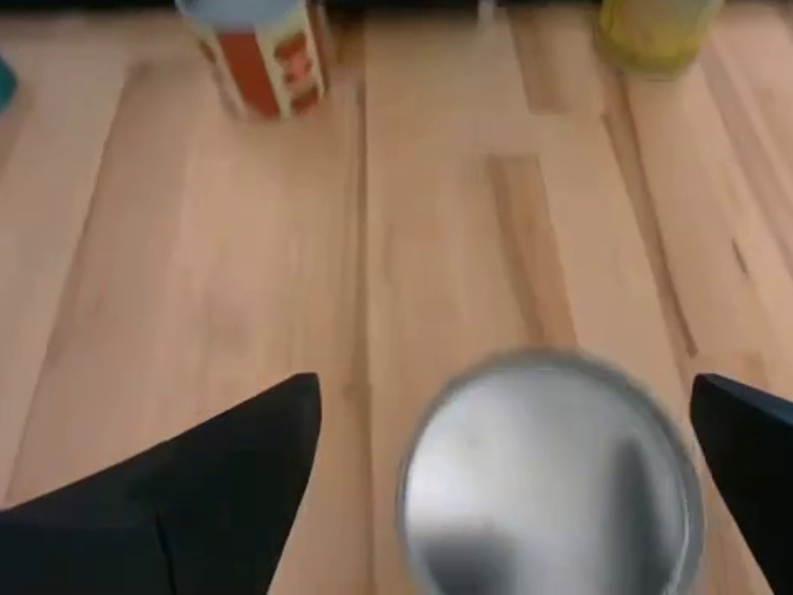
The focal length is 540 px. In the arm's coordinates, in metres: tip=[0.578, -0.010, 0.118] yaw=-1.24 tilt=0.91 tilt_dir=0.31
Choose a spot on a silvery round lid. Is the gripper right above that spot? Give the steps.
Silvery round lid: pixel (549, 471)
Spot straight below the gripper: (508, 418)
Error right in the picture ≈ 0.009 m
Error up in the picture ≈ -0.011 m
Picture right, in the arm's axes = (cos(yaw), sin(yaw)) = (cos(-1.24), sin(-1.24)) = (0.325, -0.946)
Picture up, in the arm's axes = (-sin(yaw), cos(yaw)) = (0.946, 0.325)
Move = error right × picture right + error up × picture up = 0.009 × (0.325, -0.946) + (-0.011) × (0.946, 0.325) = (-0.007, -0.012) m
Target = tip + move = (0.578, -0.010) + (-0.007, -0.012) = (0.571, -0.022) m
Length of the move = √((-0.007)² + (-0.012)²) = 0.014 m
Lined up (within 0.02 m)? 0.014 < 0.02, so yes
